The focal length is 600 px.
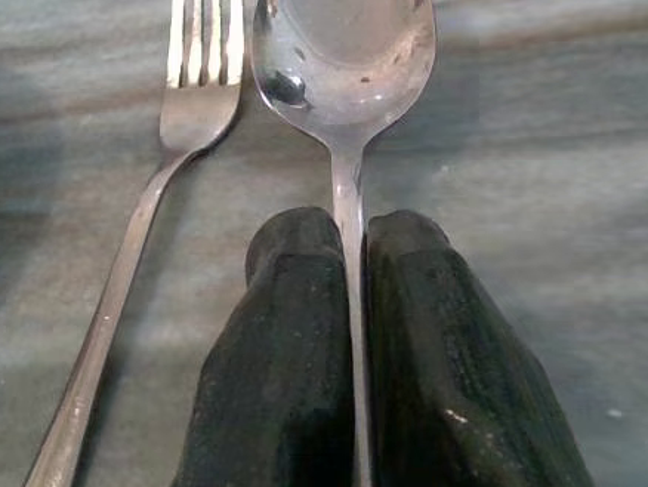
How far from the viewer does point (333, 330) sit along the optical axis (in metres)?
0.070

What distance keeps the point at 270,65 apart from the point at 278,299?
8.1 centimetres

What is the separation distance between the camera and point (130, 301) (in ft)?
0.364

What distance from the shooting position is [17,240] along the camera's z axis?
128 millimetres

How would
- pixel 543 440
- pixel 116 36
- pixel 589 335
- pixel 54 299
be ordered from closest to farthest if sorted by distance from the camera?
pixel 543 440 < pixel 589 335 < pixel 54 299 < pixel 116 36

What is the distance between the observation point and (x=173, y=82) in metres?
0.139

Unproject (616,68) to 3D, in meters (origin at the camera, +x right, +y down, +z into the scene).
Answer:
(0.058, -0.035, 0.120)

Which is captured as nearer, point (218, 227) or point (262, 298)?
point (262, 298)

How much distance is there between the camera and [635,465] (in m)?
0.083

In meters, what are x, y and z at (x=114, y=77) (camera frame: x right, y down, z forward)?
(-0.055, -0.044, 0.152)

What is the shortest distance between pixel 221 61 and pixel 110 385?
0.256ft

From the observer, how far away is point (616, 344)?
92mm

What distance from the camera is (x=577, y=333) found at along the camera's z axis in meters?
0.093

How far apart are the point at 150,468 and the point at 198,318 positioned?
0.99 inches

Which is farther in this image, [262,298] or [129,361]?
[129,361]

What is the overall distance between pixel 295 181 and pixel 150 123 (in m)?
0.040

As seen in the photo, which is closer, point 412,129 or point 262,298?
point 262,298

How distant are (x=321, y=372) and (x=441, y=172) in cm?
6.1

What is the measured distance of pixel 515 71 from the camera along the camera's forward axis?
12.4 centimetres

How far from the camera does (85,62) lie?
0.160 m

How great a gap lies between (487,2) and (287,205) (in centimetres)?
6.7

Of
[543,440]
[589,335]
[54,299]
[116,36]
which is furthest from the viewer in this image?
[116,36]

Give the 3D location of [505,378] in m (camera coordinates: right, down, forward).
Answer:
(0.019, 0.014, 0.064)
